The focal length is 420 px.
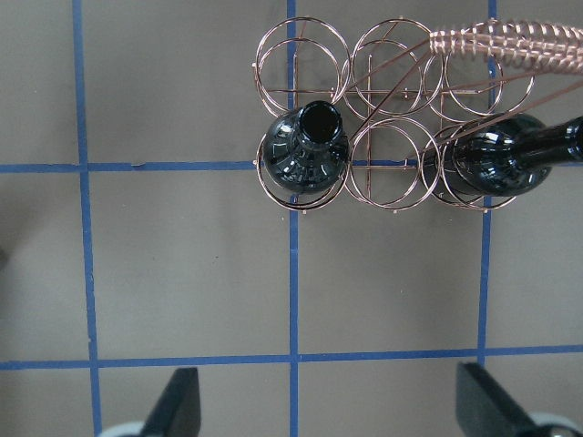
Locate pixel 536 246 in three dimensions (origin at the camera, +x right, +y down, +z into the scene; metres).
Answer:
(0.300, 0.038, 0.527)

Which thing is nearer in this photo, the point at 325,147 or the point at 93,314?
the point at 325,147

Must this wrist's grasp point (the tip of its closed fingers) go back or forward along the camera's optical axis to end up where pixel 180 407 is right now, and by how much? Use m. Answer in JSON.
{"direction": "back", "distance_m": 0.038}

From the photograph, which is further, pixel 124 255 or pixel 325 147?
pixel 124 255

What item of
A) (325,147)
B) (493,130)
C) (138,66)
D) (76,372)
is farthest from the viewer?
(76,372)

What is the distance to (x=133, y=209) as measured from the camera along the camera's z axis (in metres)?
0.500

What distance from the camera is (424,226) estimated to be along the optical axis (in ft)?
1.700

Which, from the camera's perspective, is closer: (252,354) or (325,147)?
(325,147)

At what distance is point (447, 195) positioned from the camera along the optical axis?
49.3 centimetres

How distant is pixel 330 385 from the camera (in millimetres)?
534

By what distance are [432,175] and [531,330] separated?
0.875 ft

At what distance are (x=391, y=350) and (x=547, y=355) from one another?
8.15 inches

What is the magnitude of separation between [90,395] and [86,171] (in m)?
0.277

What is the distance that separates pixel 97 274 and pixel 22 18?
304 mm

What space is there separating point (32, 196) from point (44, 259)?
7.7 centimetres

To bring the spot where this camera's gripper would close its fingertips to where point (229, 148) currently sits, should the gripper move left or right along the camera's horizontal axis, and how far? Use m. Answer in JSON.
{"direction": "left", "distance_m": 0.091}

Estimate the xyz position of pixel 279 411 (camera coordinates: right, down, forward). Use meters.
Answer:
(-0.022, 0.250, 0.534)

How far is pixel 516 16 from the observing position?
499mm

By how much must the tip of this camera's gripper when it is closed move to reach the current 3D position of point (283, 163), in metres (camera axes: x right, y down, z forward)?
(-0.021, -0.101, 0.169)

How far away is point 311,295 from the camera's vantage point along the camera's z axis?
1.708 ft

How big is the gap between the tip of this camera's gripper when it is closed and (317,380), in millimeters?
401

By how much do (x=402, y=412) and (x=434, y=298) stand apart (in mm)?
156

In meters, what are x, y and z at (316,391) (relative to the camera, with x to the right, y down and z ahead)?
(0.025, 0.223, 0.533)

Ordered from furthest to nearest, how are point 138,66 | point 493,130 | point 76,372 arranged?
1. point 76,372
2. point 138,66
3. point 493,130

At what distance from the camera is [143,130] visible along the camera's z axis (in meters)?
0.491

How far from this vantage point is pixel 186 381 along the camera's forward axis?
0.433ft

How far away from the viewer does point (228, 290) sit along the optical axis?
0.515m
